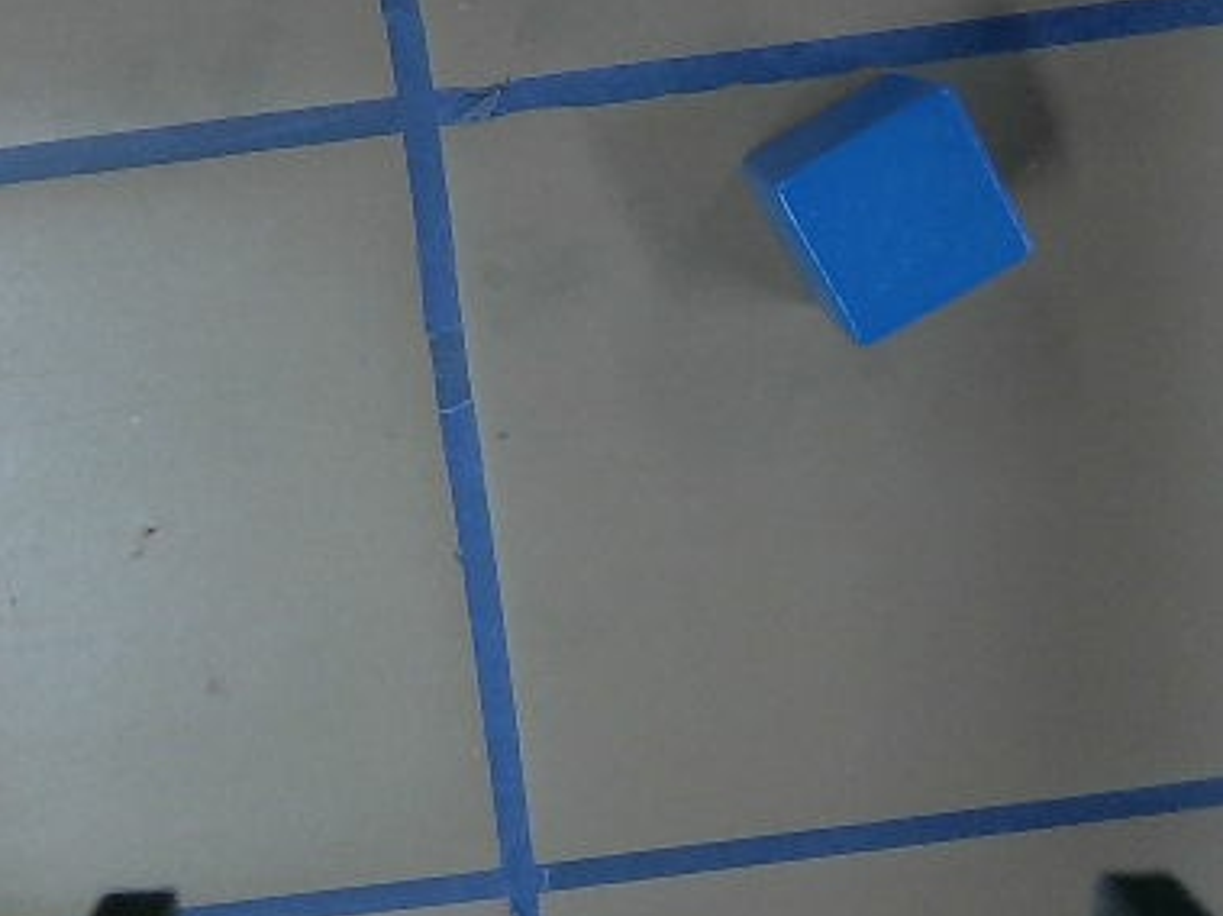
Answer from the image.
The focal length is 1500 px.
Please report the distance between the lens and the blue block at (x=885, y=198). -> 36.4 centimetres
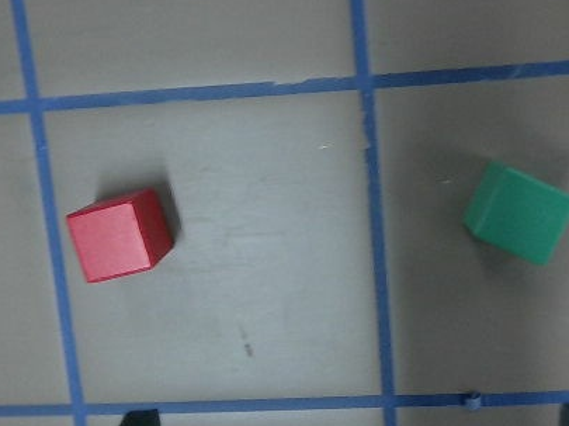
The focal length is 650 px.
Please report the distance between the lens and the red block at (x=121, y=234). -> 42.9 centimetres
